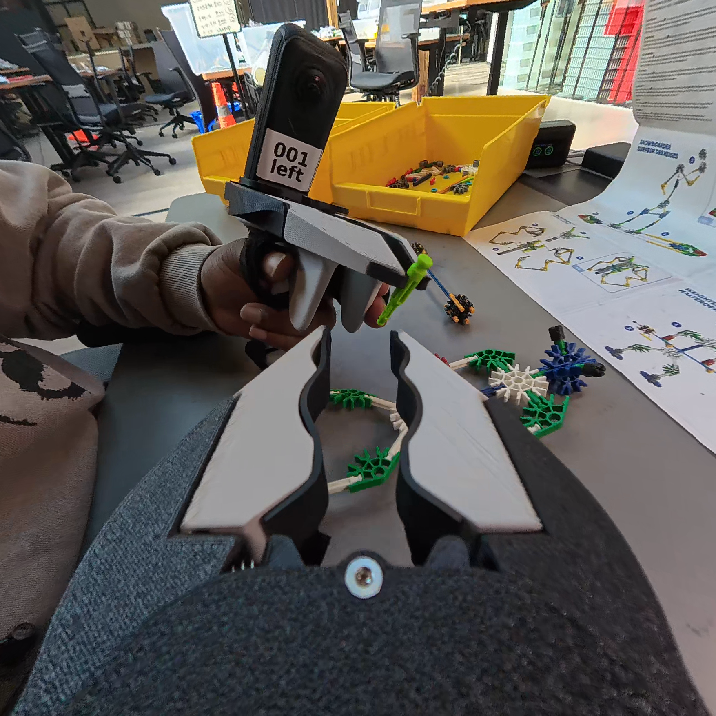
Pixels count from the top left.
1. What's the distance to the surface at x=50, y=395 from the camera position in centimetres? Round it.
23
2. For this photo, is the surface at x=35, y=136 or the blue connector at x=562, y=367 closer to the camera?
blue connector at x=562, y=367
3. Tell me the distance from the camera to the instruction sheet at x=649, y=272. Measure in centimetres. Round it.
33
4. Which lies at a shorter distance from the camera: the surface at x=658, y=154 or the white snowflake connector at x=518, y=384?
white snowflake connector at x=518, y=384
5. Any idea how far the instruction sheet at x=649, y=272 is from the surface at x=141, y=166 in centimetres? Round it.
484
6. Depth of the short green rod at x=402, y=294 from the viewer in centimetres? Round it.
13
